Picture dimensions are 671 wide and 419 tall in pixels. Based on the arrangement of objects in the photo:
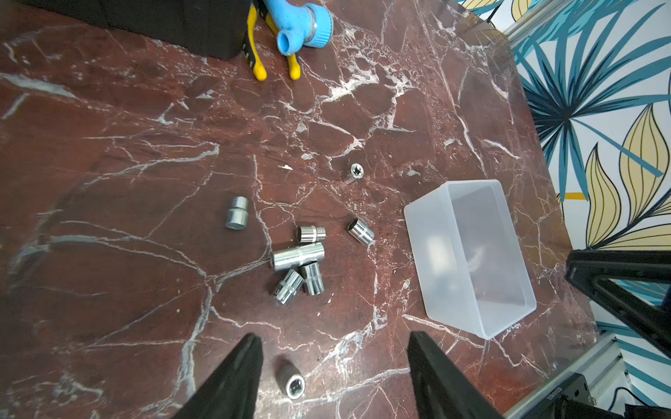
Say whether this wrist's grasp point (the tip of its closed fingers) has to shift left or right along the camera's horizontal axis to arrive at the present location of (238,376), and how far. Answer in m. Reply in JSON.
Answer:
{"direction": "left", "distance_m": 0.030}

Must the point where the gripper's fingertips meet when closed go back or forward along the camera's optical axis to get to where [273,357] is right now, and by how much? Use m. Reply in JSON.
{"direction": "forward", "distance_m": 0.099}

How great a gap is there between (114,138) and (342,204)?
0.657ft

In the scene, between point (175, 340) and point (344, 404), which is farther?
point (344, 404)

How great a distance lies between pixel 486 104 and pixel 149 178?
0.57 meters

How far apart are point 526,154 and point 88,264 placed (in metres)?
0.71

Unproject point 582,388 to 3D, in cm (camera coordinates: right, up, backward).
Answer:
(40.9, -27.7, -38.5)

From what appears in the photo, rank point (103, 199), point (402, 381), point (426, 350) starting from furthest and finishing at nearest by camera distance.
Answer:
point (402, 381) → point (103, 199) → point (426, 350)

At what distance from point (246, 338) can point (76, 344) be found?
0.466 ft

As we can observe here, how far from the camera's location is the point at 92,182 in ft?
0.55

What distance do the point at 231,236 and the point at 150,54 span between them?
16.4cm

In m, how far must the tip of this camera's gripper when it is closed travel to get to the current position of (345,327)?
0.15

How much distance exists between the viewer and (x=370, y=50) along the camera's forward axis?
0.34 m

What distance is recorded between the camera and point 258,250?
208mm

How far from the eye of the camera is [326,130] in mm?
274

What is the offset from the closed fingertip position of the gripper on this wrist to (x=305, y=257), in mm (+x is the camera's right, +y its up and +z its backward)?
(-26, 10, -115)

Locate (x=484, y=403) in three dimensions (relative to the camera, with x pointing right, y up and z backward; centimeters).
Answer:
(3.9, -4.7, -6.0)

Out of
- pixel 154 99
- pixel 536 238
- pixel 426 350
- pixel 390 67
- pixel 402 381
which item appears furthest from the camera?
pixel 536 238

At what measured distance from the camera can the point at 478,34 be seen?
0.55m

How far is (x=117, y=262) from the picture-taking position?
0.534ft

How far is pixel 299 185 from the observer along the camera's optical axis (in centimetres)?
24.2

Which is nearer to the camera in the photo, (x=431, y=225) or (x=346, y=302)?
(x=346, y=302)

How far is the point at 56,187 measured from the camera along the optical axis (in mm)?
157

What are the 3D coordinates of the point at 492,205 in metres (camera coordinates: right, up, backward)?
(0.201, 0.004, -0.296)

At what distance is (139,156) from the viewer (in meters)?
0.18

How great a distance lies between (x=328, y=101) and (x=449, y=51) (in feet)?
1.09
